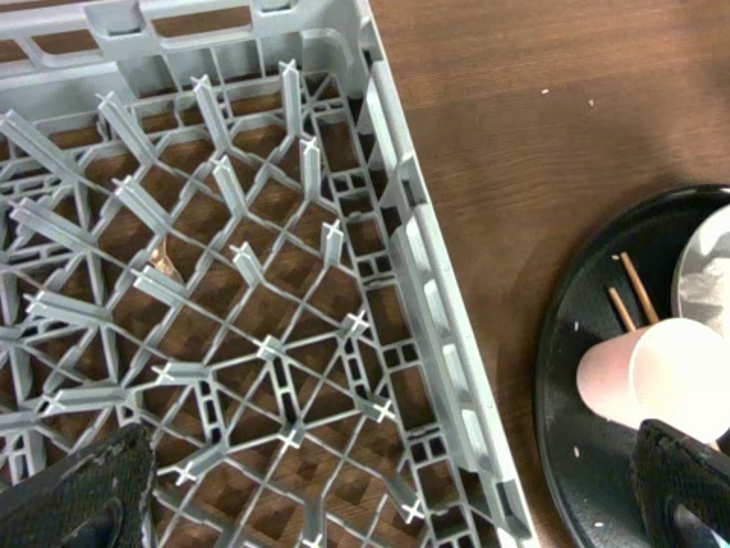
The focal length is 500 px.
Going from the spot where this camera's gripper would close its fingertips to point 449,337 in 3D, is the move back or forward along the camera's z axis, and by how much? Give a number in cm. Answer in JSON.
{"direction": "forward", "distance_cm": 19.7}

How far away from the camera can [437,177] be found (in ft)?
1.317

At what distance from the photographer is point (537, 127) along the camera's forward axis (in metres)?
0.420

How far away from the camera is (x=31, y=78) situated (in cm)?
33.2

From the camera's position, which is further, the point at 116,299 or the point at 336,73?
the point at 336,73

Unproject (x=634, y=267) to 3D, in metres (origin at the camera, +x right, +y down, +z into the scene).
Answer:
(0.225, -0.006, 0.395)

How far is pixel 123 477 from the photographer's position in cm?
8.9

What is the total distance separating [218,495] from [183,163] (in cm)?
23.8

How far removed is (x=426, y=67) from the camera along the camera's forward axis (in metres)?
0.423

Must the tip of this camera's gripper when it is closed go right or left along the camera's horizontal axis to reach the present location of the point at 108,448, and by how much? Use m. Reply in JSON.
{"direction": "left", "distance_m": 0.048}

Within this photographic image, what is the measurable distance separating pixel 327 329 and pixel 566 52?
0.332 metres

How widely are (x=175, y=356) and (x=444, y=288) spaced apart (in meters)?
0.199

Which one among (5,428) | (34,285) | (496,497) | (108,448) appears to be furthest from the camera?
(34,285)

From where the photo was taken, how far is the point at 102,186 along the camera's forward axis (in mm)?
369

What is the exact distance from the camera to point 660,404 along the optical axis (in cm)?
28.6

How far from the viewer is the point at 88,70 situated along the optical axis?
0.339 meters

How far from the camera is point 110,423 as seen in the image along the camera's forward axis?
1.085 ft

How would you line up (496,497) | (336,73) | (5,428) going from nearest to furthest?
(496,497), (5,428), (336,73)

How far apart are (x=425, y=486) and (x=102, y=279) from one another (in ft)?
0.874

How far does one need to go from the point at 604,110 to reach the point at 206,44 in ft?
1.101

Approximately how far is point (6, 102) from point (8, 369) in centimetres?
17.7

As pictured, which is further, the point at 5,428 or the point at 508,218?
the point at 508,218

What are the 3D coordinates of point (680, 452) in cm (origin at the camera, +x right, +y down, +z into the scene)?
(5.2, 2.9, 7.7)

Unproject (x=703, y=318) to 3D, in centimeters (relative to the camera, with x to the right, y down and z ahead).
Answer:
(28.0, 3.7, 38.9)

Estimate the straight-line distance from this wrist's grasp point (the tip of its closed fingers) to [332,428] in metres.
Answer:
0.262

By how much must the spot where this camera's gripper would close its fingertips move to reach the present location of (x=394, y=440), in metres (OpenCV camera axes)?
(0.016, 0.083, 0.252)

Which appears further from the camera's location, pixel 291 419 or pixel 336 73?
pixel 336 73
